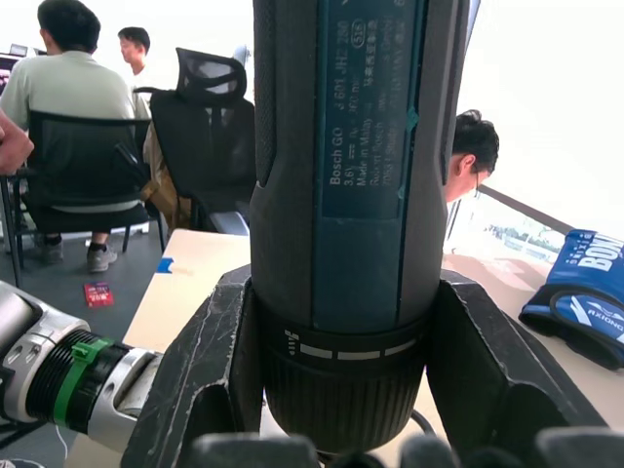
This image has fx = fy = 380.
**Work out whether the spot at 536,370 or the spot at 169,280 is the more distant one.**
the spot at 169,280

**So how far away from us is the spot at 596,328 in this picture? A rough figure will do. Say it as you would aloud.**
forty-seven centimetres

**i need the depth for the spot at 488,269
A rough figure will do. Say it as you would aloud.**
sixty-eight centimetres

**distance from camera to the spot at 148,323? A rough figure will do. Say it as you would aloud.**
forty centimetres

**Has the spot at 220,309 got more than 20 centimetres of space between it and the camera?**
no

